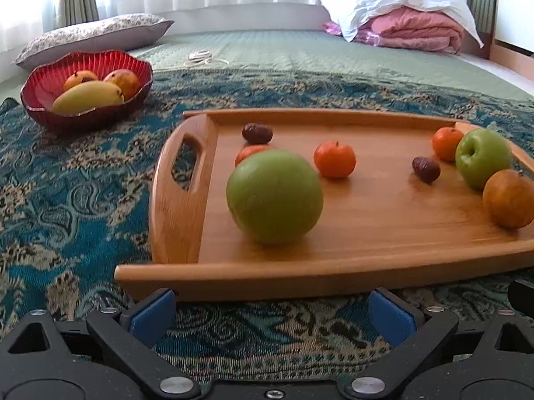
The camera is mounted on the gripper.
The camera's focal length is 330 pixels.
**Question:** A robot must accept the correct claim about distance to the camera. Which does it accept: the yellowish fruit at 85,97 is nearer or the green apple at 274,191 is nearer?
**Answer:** The green apple is nearer

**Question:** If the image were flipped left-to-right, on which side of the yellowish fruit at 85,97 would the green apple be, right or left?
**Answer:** Left

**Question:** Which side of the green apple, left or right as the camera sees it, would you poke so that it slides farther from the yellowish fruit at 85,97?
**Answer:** Left

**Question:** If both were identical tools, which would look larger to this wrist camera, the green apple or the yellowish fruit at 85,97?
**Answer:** The green apple

